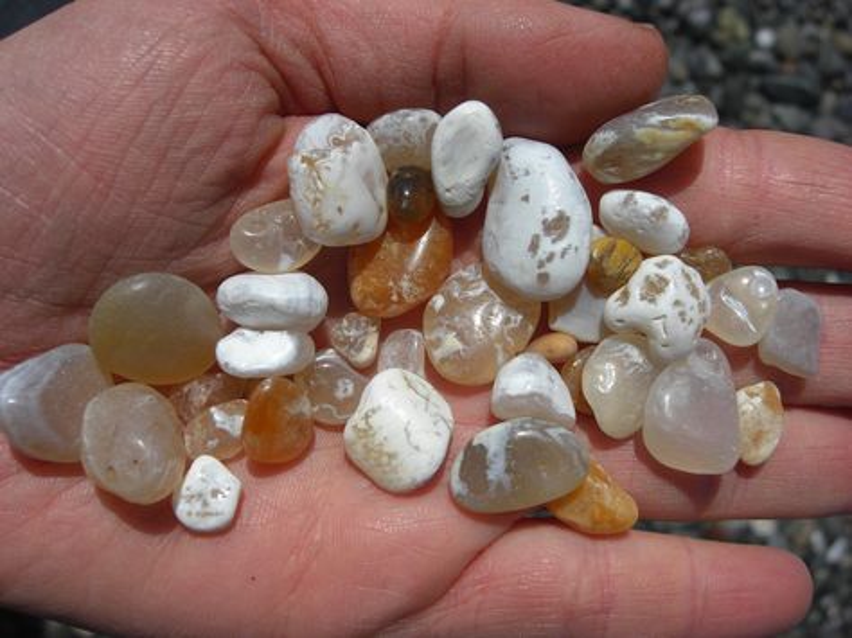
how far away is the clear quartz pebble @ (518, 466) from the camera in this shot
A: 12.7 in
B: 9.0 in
B
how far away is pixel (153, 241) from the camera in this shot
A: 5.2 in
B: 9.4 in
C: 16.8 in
B
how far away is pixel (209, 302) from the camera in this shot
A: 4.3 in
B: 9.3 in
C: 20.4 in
B
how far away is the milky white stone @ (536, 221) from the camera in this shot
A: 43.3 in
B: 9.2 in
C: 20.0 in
B
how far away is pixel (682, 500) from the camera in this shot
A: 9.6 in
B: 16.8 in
A
